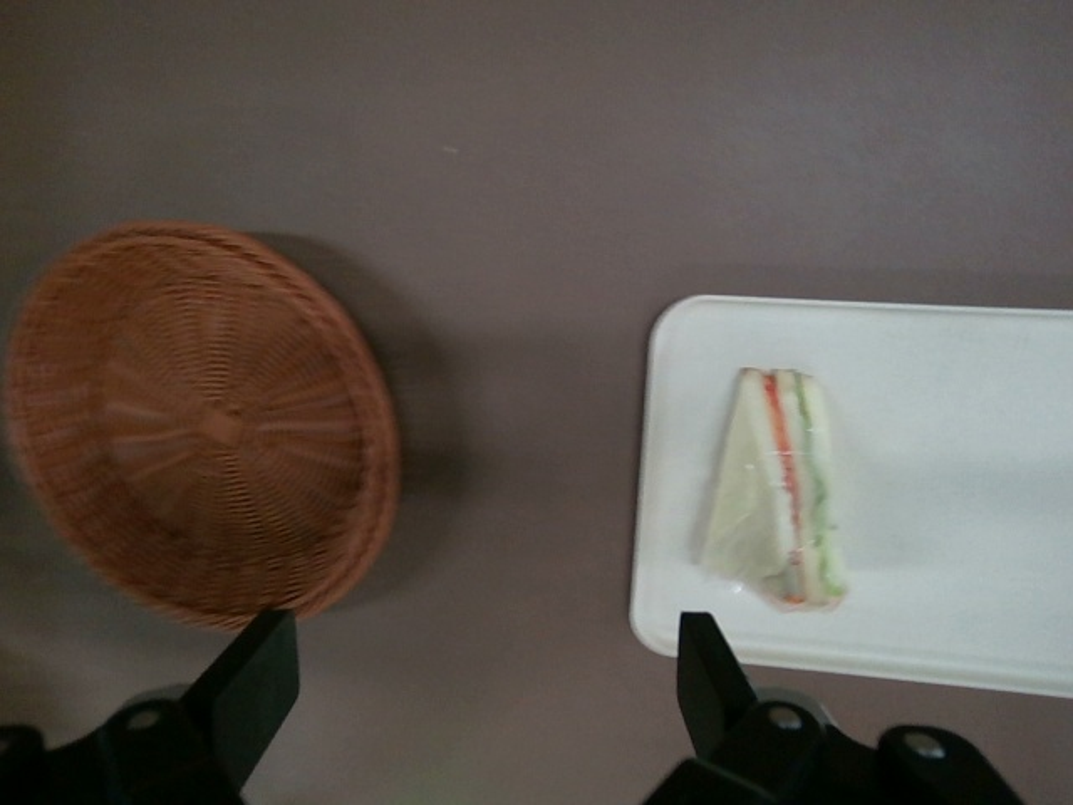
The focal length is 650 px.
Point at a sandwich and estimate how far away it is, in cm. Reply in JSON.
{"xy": [768, 540], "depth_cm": 42.2}
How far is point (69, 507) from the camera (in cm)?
49.5
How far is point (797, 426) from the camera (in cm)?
42.4
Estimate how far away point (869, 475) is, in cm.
43.1
